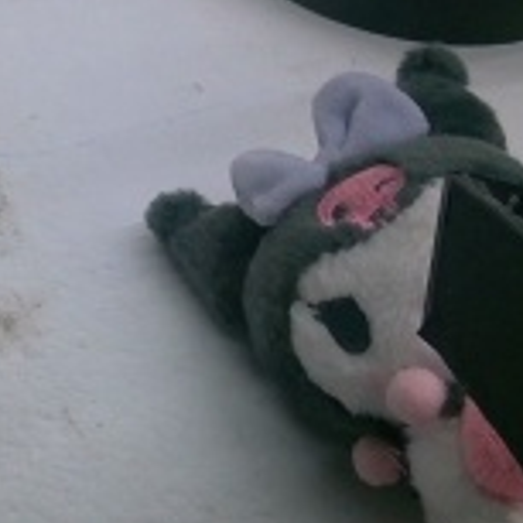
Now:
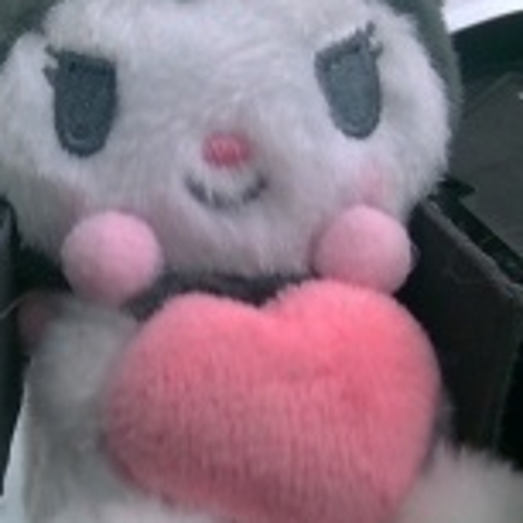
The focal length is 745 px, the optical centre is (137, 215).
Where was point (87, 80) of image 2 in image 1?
moved
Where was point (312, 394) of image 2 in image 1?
out of view
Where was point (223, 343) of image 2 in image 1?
out of view
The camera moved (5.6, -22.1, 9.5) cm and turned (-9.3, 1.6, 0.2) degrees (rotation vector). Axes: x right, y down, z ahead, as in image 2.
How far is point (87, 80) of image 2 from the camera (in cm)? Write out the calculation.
Match in image 1: it moved, so can't triangulate
Estimated depth ≈ 9.0 cm
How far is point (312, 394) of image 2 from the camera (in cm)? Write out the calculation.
Match in image 1: out of view, so can't triangulate
Estimated depth ≈ 7.4 cm
